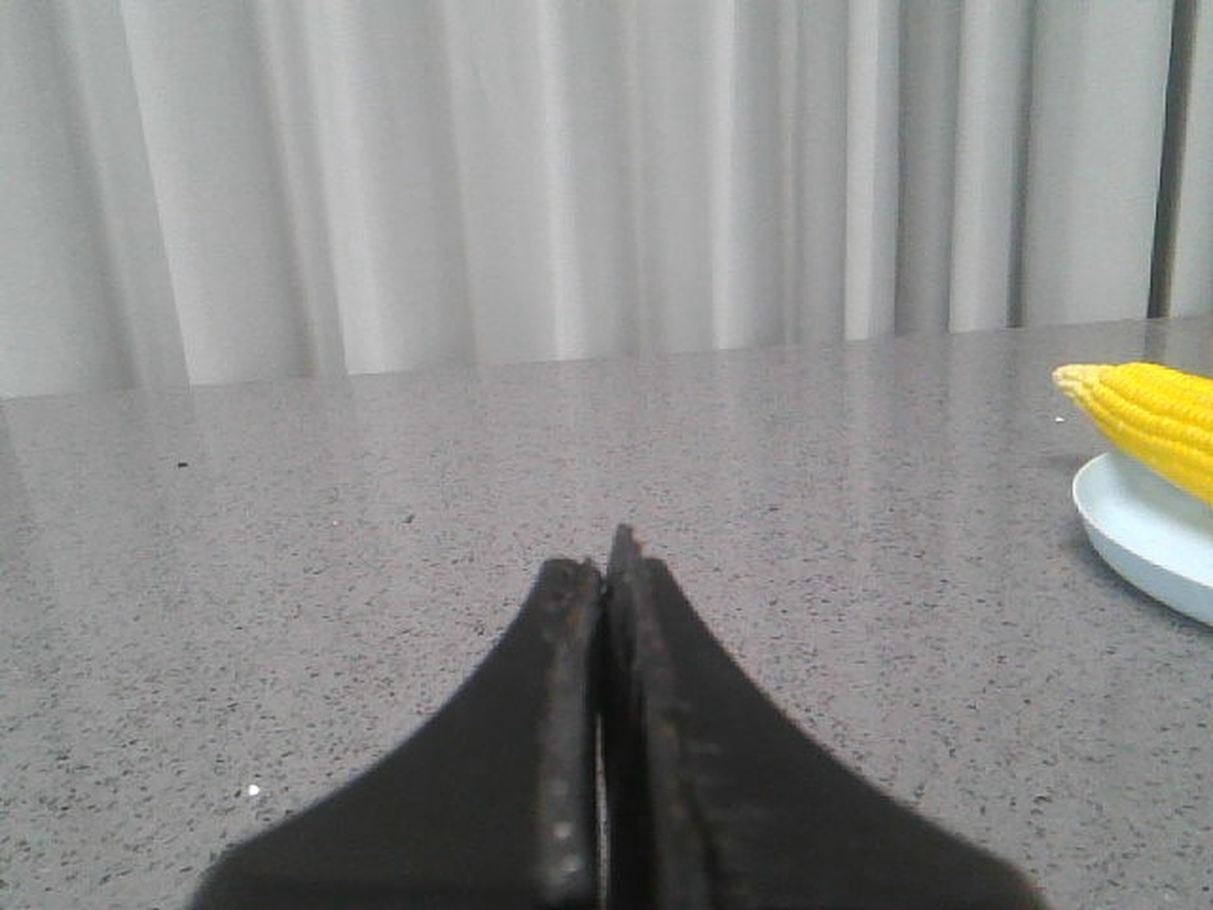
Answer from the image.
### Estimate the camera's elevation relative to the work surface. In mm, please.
~174 mm

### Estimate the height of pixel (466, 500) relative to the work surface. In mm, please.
~0 mm

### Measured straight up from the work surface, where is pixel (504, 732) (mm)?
~127 mm

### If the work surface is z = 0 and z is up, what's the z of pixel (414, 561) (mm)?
~0 mm

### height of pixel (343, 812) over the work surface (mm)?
~131 mm

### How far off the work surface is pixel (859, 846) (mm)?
~128 mm

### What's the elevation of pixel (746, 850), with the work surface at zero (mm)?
~129 mm

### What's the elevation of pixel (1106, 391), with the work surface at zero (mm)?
~50 mm

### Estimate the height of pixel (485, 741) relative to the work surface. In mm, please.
~128 mm

